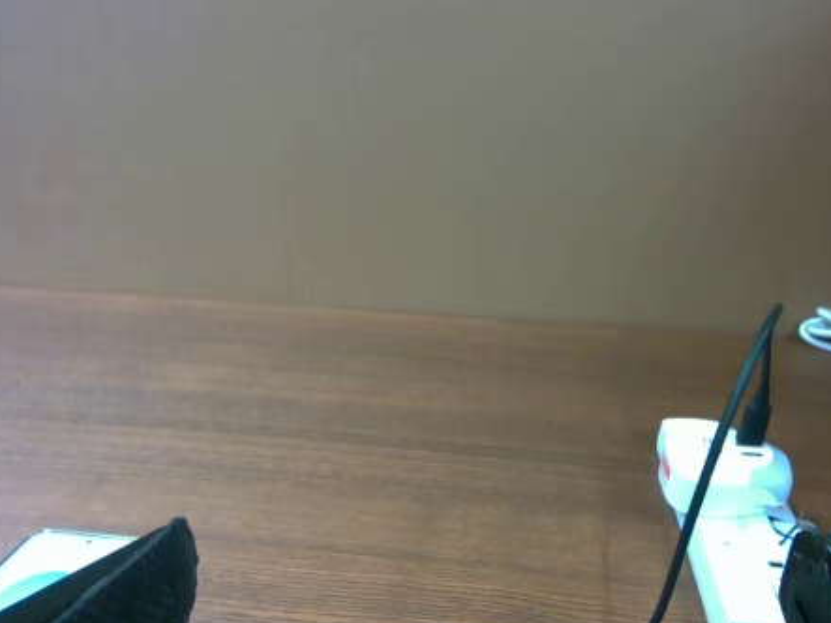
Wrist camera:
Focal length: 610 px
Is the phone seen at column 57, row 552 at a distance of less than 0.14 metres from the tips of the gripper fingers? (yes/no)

no

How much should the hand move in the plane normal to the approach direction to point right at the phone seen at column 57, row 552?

0.228 metres left, 0.163 metres down

